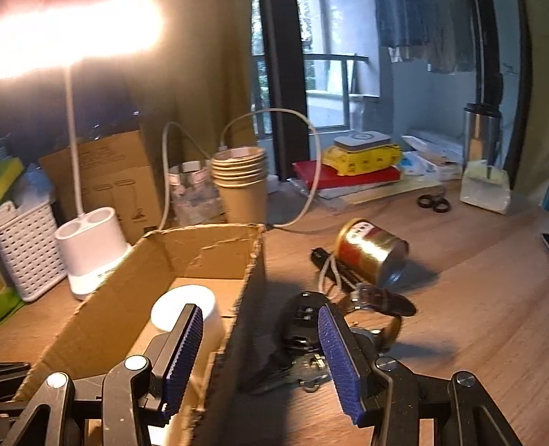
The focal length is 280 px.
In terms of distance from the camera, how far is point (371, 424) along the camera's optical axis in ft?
0.203

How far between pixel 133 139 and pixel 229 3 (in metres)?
0.280

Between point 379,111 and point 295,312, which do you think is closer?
point 295,312

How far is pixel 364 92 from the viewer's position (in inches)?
84.40

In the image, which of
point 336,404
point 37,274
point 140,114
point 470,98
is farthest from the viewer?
point 470,98

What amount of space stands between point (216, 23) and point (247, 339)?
0.472 meters

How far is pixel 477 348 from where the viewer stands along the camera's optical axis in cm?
18.6

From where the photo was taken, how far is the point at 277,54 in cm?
52.5

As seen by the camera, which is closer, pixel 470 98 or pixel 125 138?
pixel 125 138

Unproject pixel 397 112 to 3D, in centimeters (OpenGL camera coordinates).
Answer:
(105.0, 93.7, -210.6)

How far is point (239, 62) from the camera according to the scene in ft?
1.367

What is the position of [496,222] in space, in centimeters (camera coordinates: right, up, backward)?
(36.1, 0.6, -35.3)

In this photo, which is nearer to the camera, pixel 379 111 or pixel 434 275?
pixel 434 275

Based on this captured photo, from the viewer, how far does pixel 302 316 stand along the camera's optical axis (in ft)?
0.764

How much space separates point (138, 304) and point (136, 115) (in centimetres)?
30.4

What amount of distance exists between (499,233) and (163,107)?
0.573m

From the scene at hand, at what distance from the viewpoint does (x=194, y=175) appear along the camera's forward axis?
0.338 meters

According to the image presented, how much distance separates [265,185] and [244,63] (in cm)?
22.8

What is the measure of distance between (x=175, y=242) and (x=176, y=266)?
3.3 centimetres

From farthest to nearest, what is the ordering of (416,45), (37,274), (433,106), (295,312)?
(433,106) → (416,45) → (37,274) → (295,312)

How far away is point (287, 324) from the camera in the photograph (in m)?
0.226

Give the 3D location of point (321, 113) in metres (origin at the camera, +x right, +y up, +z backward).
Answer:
(0.430, 0.986, -2.397)

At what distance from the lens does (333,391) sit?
0.181 metres
